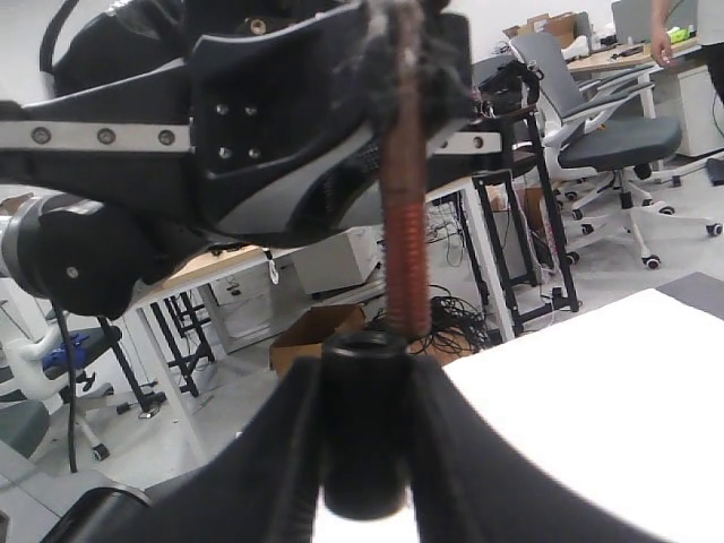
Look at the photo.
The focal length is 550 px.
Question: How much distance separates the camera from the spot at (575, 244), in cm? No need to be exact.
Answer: 274 centimetres

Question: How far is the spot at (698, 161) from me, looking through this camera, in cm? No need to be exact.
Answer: 329 centimetres

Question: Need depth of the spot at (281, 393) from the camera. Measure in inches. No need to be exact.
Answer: 4 inches

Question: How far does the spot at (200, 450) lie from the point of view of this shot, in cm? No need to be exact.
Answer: 205 centimetres

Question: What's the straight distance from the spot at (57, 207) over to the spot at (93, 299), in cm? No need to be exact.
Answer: 4 centimetres

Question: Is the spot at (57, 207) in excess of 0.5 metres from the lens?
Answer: No

